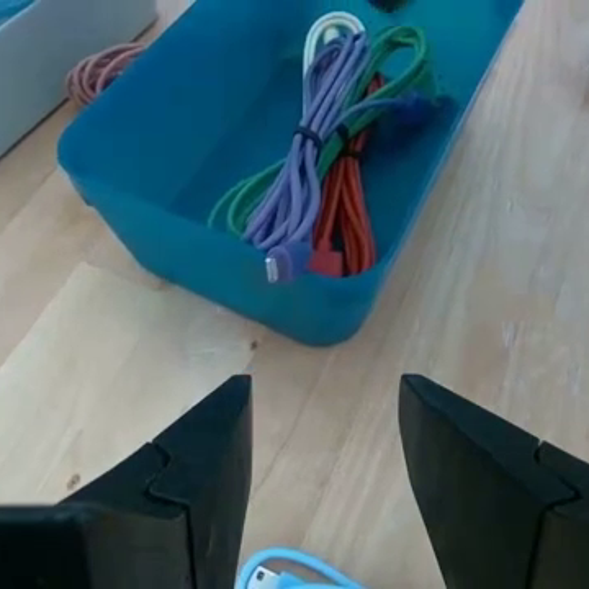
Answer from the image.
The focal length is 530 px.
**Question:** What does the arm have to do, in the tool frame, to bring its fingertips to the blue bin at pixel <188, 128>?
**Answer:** 5.0 centimeters to the left, 4.6 centimeters up, 16.1 centimeters forward

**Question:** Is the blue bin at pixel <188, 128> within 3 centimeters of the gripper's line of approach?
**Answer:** No

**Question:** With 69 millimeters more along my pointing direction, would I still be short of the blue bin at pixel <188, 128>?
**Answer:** Yes

